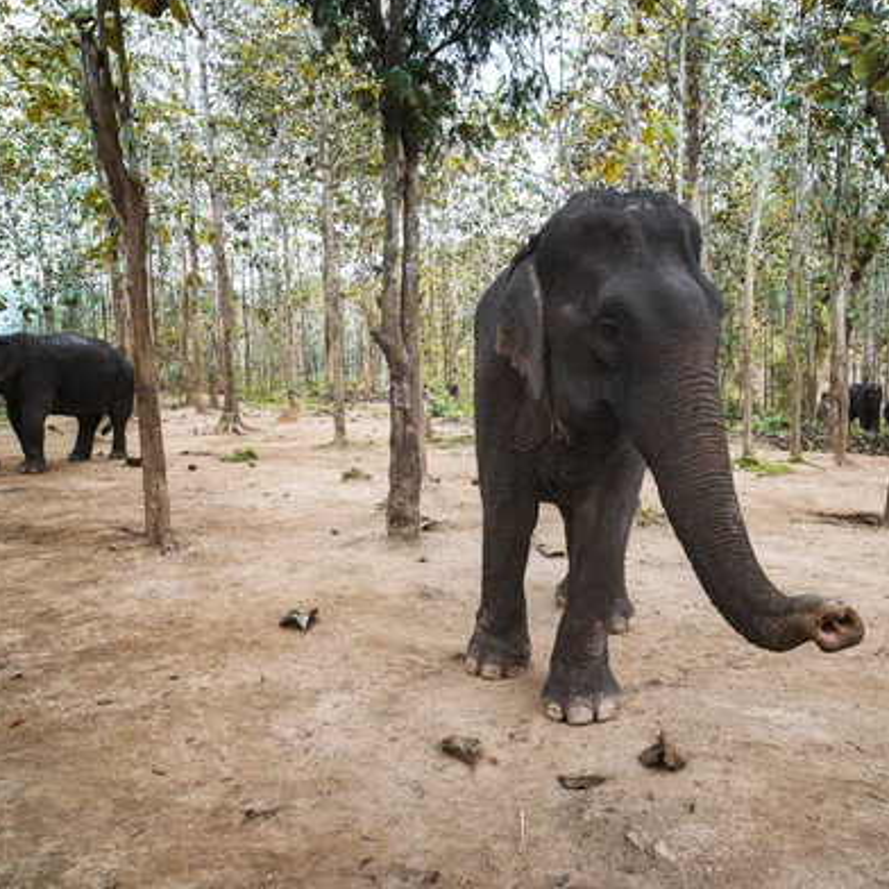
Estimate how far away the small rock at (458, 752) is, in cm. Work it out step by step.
Endpoints: (439, 748), (481, 748)
Physical size ≈ 18.3 cm
Size in pixels = 481 - 439 = 42 px
Focal length ≈ 680 px
Depth = focal length · physical size / size in pixels = 680 · 18.3 / 42 = 296.3 cm
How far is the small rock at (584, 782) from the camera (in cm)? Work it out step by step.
Endpoints: (557, 779), (611, 777)
Physical size ≈ 22.0 cm
Size in pixels = √((611 - 557)² + (779 - 777)²) = 54 px
Depth = focal length · physical size / size in pixels = 680 · 22.0 / 54 = 277.0 cm
